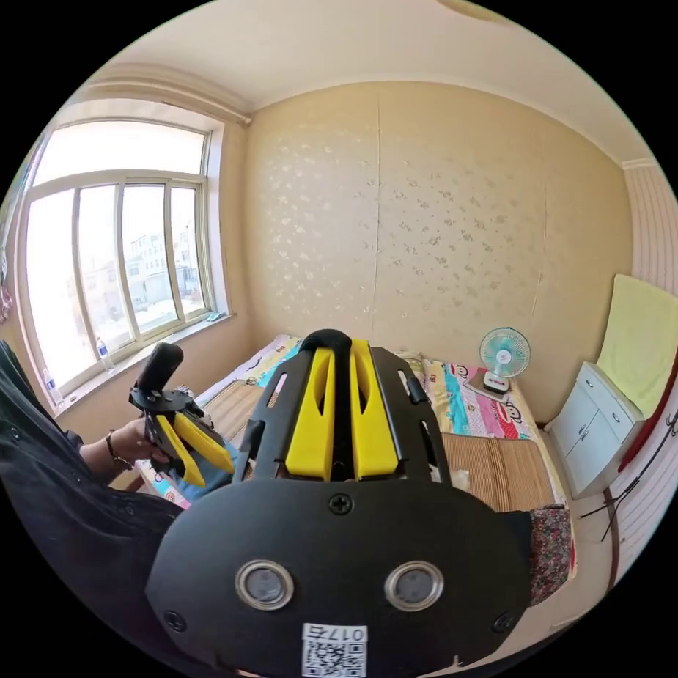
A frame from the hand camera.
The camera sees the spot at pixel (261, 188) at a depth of five feet.
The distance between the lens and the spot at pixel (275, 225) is six feet.
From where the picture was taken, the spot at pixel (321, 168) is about five feet away.
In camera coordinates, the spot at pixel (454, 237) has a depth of four feet.
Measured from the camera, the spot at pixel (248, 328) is seven feet away.
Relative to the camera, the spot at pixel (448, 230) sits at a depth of four feet.
